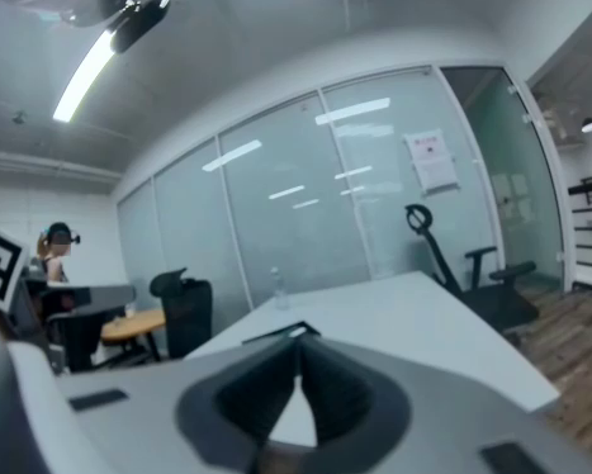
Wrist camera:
Point 154,243 and point 222,252: which one is nearer to the camera?
point 222,252
What is the distance between the camera and point 217,218 in meters?
1.79
Could you check which is nearer to the camera, point 141,109 or point 225,136?
point 225,136
whether point 294,136 is farther from the viewer than point 473,245
yes
Please determine how far apart point 225,136 and point 154,243 are. (in meters)
1.60
